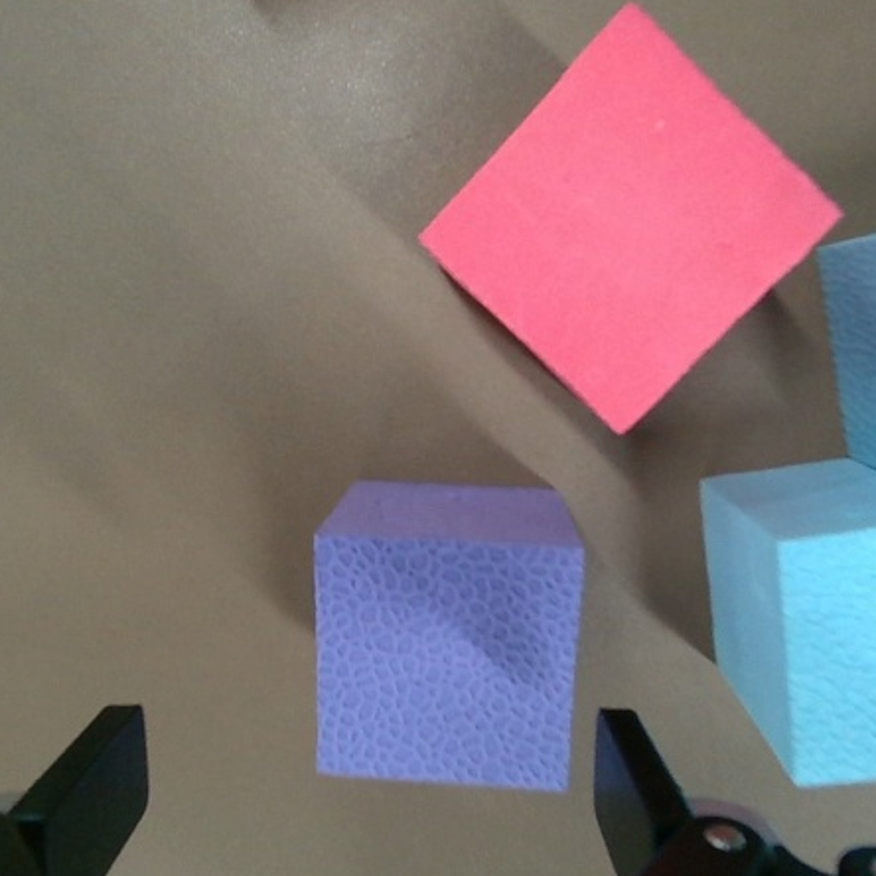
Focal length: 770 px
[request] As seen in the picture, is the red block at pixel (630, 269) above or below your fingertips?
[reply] In the picture, the red block at pixel (630, 269) is above the fingertips.
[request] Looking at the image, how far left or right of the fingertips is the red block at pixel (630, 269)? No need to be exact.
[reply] It comes to 2 in to the right.
